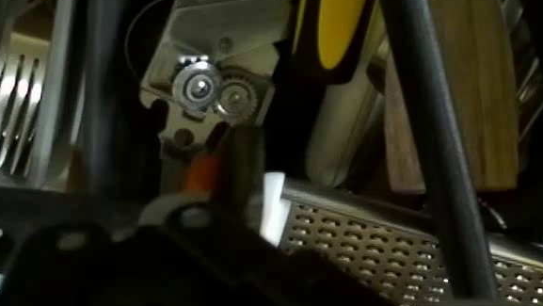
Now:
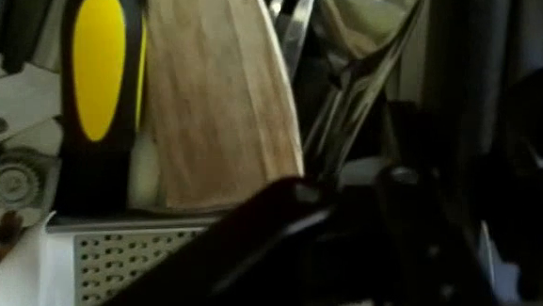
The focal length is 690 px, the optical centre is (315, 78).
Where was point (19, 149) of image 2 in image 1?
[235, 67]
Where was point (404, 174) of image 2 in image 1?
on the gripper
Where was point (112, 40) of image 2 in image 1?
out of view
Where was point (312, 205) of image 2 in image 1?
on the gripper
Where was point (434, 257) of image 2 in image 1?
on the gripper
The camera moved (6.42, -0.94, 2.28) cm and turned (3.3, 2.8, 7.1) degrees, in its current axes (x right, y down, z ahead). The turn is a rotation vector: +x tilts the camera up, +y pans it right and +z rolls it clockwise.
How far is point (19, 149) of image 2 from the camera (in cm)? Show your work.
In image 1: (235, 67)
Lens distortion: small
Corrected for the turn = (235, 67) rotated by (-3.3, -2.8, -7.1) degrees = (202, 119)
Shift in x = 202 − 19 = 183 px
Pixels from centre = 202 − 315 = -113 px
Depth = (focal length × move right − pixels from centre × move ahead) / shift = (690 × 6.42 − (-113) × 2.28) / 183 = (4429.8 − (-257.64)) / 183 = 4687.44 / 183 = 25.6 cm
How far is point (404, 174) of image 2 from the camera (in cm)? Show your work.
In image 1: it moves with the camera, so can't triangulate
Depth by eye ≈ 12.8 cm
